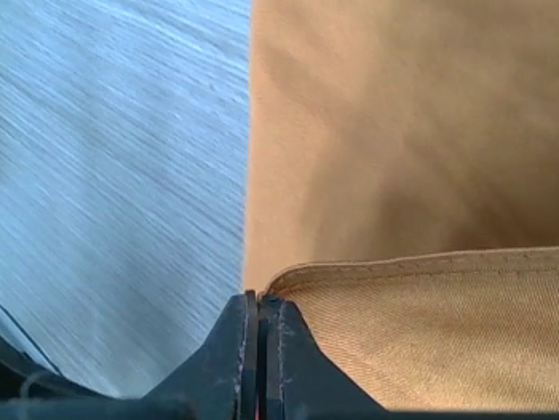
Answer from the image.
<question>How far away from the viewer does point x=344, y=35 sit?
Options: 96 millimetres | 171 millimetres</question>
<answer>171 millimetres</answer>
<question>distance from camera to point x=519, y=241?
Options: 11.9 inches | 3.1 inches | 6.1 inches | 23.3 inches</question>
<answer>6.1 inches</answer>
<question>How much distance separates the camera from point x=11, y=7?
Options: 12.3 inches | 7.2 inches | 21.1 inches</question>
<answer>12.3 inches</answer>
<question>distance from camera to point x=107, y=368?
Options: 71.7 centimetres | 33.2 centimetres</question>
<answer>33.2 centimetres</answer>
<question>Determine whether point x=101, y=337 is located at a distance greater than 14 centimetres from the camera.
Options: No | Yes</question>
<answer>Yes</answer>
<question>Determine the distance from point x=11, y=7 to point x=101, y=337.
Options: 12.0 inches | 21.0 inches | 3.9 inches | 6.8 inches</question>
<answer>6.8 inches</answer>
